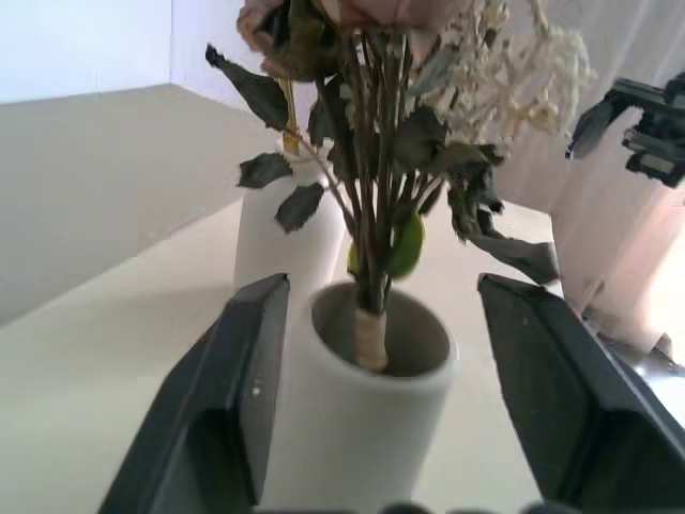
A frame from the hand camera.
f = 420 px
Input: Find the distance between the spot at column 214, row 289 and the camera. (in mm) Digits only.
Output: 358
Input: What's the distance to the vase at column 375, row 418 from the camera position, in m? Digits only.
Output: 0.136
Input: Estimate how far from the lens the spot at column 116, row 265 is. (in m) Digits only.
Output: 0.356
